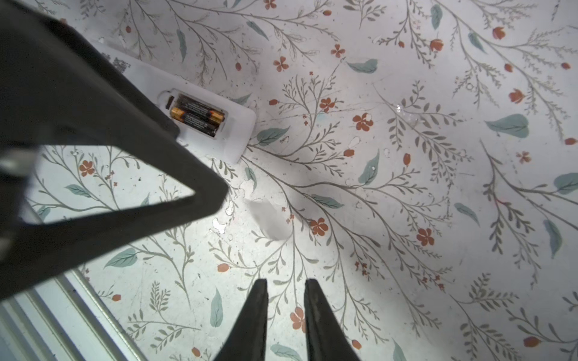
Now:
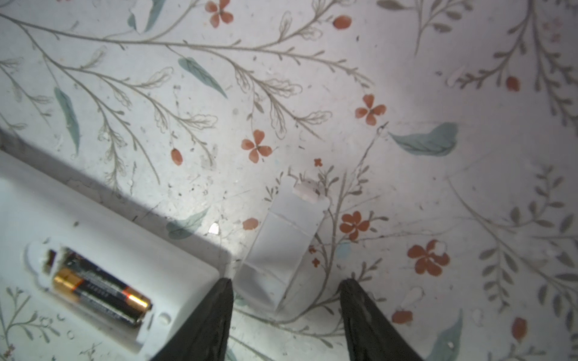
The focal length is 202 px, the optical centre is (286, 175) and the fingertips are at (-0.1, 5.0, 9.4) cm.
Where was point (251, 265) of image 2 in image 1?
[271, 124]
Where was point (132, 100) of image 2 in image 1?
[218, 38]
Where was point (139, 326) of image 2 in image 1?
[215, 132]
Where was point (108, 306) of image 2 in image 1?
[200, 121]
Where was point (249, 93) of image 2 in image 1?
[280, 39]
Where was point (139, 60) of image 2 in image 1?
[226, 20]
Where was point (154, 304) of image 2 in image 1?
[226, 115]
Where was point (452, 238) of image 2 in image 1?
[374, 112]
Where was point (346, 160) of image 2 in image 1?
[325, 73]
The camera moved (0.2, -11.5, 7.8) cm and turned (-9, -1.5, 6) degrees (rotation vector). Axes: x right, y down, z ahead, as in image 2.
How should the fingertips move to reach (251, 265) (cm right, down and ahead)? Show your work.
Same point in image 1: (271, 124)
Lens distortion: small
Without the rotation = (271, 124) rotated by (9, 1.5, -6) degrees = (268, 90)
Disparity in y = 90 - 265 = -175 px
Pixels from centre = 90 - 175 = -85 px
Depth = (focal length · move down - pixels from centre · move ahead) / disparity = (202 · (-11.5) - (-85) · 7.8) / (-175) = (-2323 - (-663)) / (-175) = -1660 / (-175) = 9.5 cm
Right of the camera ≈ -1.7 cm
Down from the camera ≈ 4.0 cm
From the fingertips = (right, down, depth) - fingertips = (-1.7, 4.0, 9.5) - (-0.1, 5.0, 9.4) = (-1.6, -1.0, 0.1) cm
Between the fingers? maybe
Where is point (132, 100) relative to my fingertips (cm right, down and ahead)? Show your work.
Same point in image 1: (218, 38)
Lens distortion: small, but non-square pixels can throw off triangulation
Depth ≈ 10.4 cm
Right of the camera ≈ -8.0 cm
Down from the camera ≈ -3.6 cm
From the fingertips = (right, down, depth) - fingertips = (-8.0, -3.6, 10.4) - (-0.1, 5.0, 9.4) = (-7.9, -8.6, 1.0) cm
Between the fingers? no
